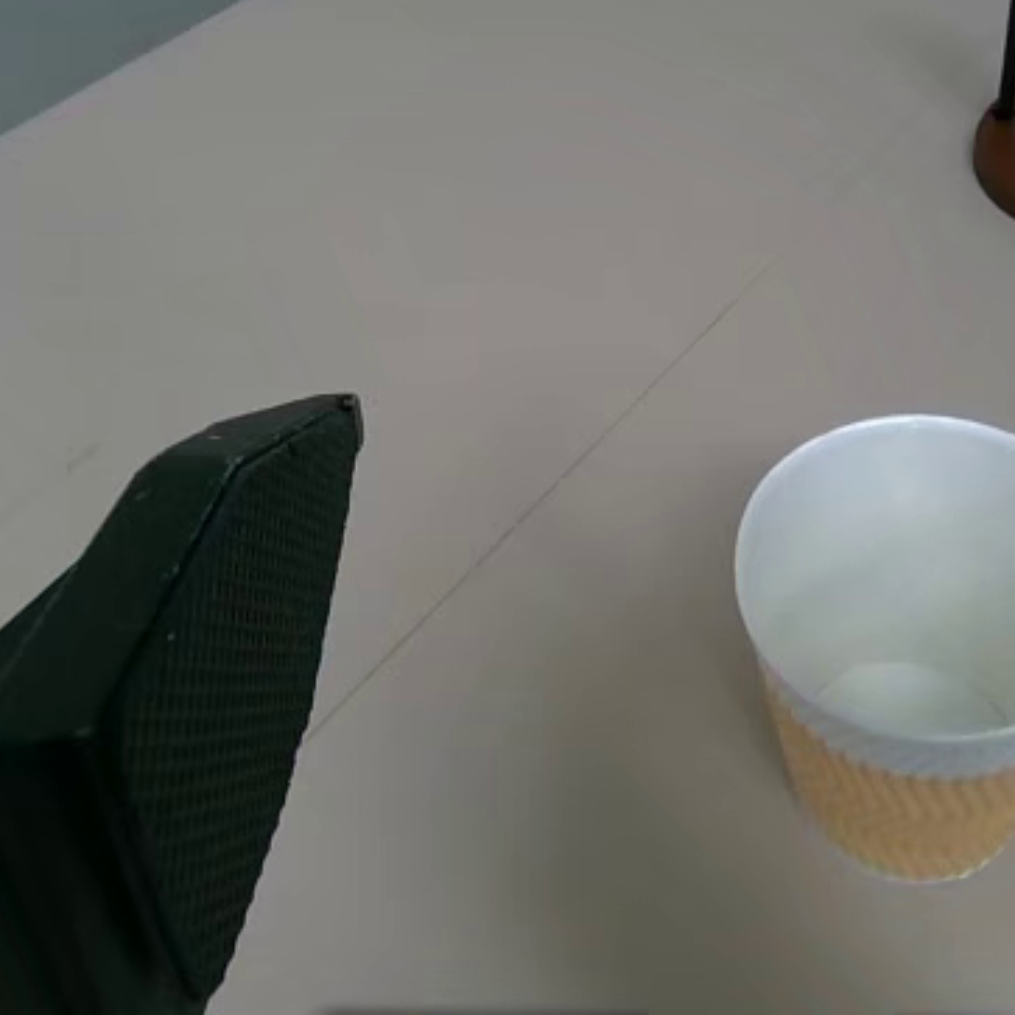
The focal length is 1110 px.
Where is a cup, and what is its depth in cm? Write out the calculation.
Pixel: (935, 596)
Opposite edges: (884, 418), (1007, 836)
Apparent span = sqrt((1007 - 884)**2 + (836 - 418)**2) = 436 px
Actual span ~ 8.8 cm
Distance from the camera = focal length * actual span / apparent span = 1110 * 8.8 / 436 = 22.4 cm
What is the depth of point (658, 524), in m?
0.325
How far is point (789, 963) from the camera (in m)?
0.235
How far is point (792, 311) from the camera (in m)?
0.379
